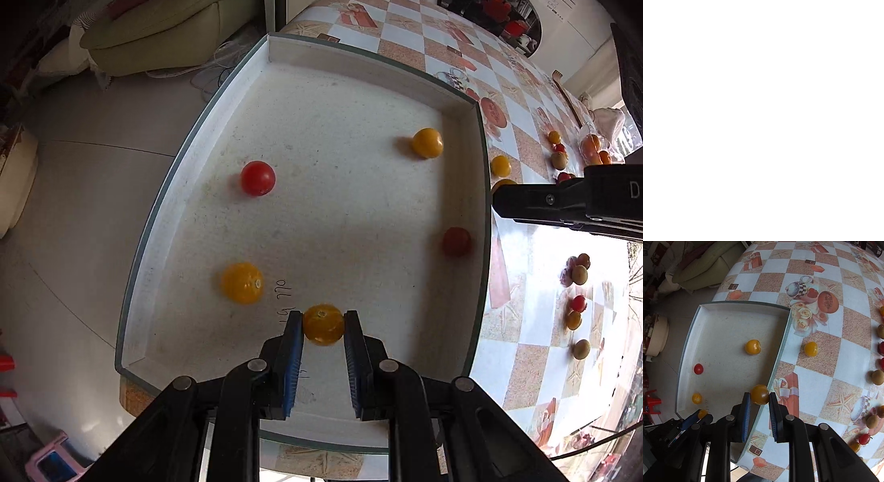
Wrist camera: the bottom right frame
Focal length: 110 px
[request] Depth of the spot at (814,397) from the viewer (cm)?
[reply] Approx. 15.8 centimeters
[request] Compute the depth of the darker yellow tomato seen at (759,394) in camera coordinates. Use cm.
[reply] Approx. 11.3 centimeters
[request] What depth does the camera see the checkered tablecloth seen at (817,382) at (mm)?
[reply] Approx. 159 millimeters
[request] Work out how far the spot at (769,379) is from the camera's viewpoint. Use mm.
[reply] Approx. 149 millimeters
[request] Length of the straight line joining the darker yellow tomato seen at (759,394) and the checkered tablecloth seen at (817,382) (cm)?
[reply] Approx. 9.9 centimeters
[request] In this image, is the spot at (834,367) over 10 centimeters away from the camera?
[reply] Yes
